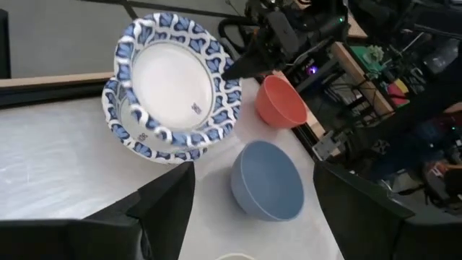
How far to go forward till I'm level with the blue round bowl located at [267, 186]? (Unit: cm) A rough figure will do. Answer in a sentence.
The fingertips would draw even with the blue round bowl located at [267, 186] after a forward move of 32 cm.
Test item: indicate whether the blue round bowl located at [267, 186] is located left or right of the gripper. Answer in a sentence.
Relative to the gripper, the blue round bowl located at [267, 186] is on the right.
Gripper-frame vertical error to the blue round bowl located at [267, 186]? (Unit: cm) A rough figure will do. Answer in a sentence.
The TCP, moving up or down in gripper coordinates to center on the blue round bowl located at [267, 186], needs to go 22 cm down.
